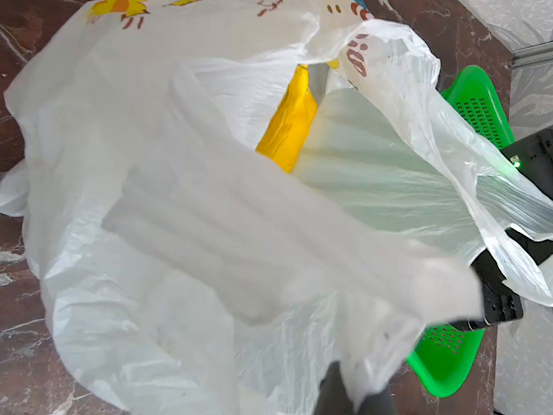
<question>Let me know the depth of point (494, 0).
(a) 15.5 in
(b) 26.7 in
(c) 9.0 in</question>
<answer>(b) 26.7 in</answer>
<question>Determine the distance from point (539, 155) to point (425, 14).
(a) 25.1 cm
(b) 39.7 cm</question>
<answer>(b) 39.7 cm</answer>
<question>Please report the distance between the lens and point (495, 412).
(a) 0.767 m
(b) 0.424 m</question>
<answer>(a) 0.767 m</answer>
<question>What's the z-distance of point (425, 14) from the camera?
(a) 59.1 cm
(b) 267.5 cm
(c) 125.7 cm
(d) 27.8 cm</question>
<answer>(a) 59.1 cm</answer>
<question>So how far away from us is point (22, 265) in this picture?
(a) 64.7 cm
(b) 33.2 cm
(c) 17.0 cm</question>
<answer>(b) 33.2 cm</answer>
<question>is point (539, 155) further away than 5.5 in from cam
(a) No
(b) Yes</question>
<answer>(b) Yes</answer>
